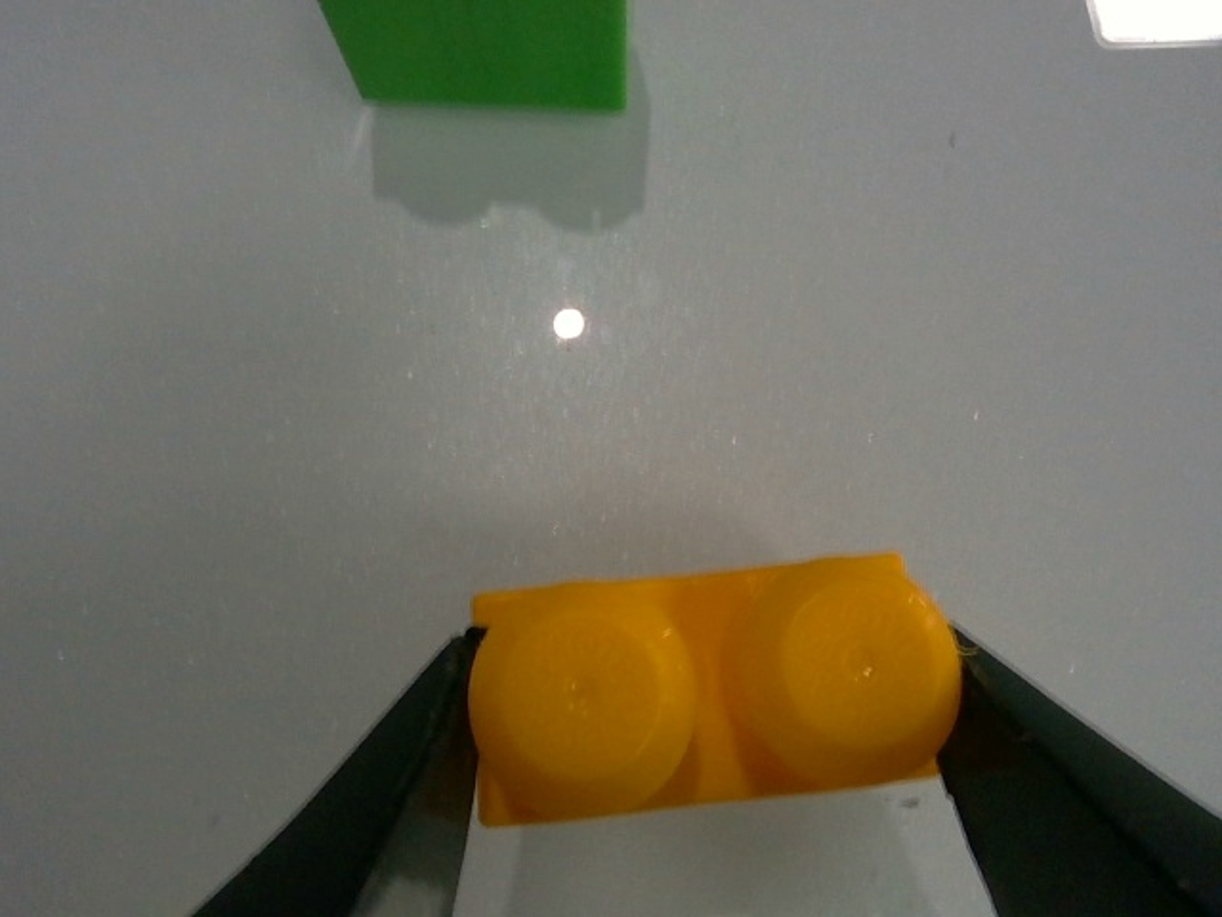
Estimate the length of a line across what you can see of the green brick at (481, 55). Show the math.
Physical span ≈ 6.2 cm
Opposite edges: (342, 55), (625, 55)
Span in pixels = 625 - 342 = 283 px
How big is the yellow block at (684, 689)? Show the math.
Physical span ≈ 5.6 cm
Opposite edges: (469, 711), (960, 663)
Span in pixels = √((960 - 469)² + (711 - 663)²) = 493 px
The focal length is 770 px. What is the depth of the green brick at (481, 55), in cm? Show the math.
Distance from the camera = focal length · physical span / span in pixels = 770 · 6.2 / 283 = 16.9 cm
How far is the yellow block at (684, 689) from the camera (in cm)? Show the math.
Distance from the camera = focal length · physical span / span in pixels = 770 · 5.6 / 493 = 8.7 cm
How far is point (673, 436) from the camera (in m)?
0.156
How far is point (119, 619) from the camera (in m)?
0.148
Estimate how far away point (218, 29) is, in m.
0.189
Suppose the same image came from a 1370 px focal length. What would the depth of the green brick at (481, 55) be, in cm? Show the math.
Distance from the camera = focal length · physical span / span in pixels = 1370 · 6.2 / 283 = 30.0 cm
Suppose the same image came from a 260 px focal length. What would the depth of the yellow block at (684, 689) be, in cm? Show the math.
Distance from the camera = focal length · physical span / span in pixels = 260 · 5.6 / 493 = 3.0 cm
